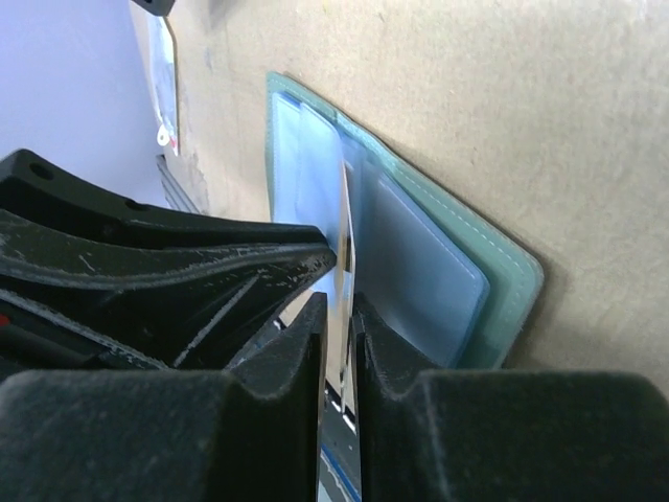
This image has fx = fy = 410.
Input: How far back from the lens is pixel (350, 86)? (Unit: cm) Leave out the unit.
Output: 15.0
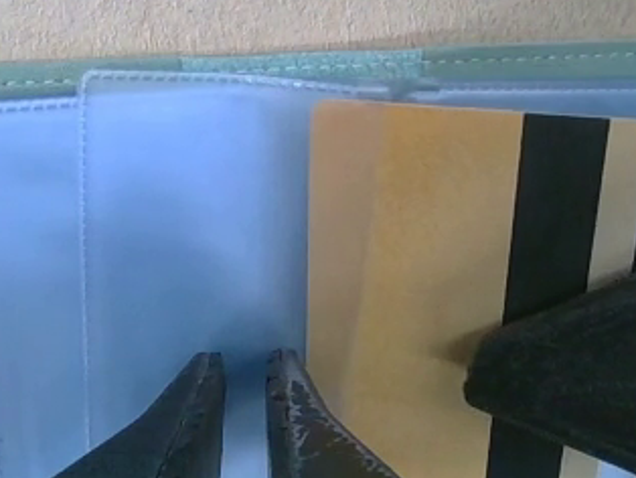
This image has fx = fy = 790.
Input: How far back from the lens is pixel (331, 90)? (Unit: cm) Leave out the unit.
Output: 14.1
